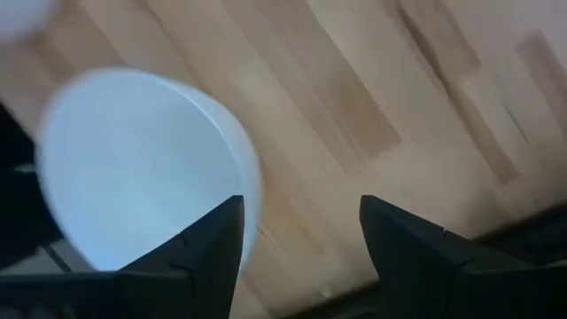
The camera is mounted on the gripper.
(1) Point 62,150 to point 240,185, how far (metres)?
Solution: 0.129 metres
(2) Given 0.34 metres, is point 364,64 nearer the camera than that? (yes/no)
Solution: yes
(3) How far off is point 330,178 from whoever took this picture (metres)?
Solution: 0.206 metres
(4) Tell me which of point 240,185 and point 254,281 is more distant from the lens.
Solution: point 254,281
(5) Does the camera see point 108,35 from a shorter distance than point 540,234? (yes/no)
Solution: no
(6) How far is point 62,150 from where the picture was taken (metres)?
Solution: 0.195 metres
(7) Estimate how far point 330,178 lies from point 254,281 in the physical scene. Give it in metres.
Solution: 0.120 metres
